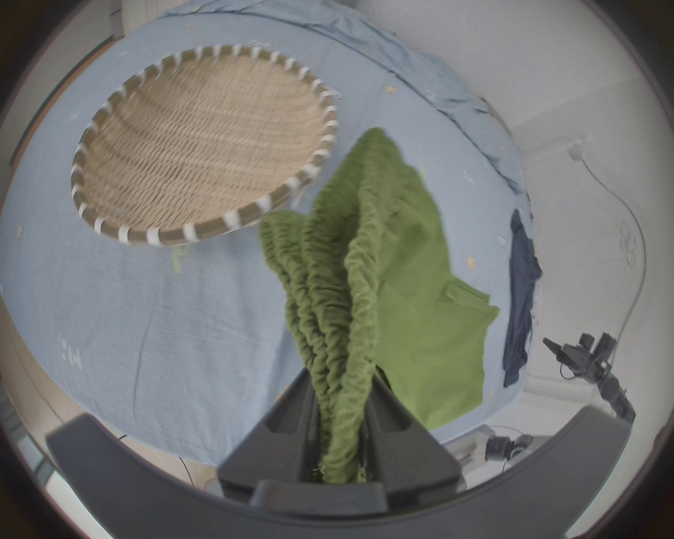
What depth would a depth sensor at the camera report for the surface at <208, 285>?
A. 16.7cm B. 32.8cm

A

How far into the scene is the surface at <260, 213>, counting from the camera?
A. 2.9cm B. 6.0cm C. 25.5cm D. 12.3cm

D

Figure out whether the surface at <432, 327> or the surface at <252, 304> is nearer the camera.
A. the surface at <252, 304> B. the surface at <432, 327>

A

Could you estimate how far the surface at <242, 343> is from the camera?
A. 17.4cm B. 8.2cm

A

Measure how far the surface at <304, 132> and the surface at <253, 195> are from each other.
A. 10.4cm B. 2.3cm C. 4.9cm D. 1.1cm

A

